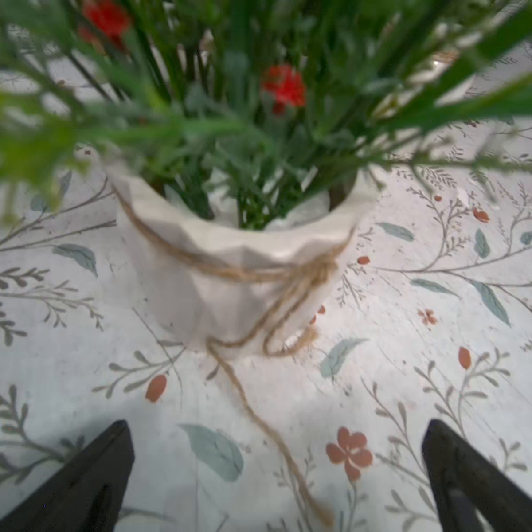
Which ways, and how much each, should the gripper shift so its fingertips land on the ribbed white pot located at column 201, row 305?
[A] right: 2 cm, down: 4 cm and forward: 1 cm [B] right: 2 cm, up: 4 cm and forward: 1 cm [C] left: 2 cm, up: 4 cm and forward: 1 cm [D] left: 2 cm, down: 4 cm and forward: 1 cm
[C] left: 2 cm, up: 4 cm and forward: 1 cm
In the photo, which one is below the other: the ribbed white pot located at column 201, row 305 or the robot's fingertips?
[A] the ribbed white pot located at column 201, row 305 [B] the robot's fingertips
[B] the robot's fingertips
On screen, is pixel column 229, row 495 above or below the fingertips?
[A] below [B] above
[A] below
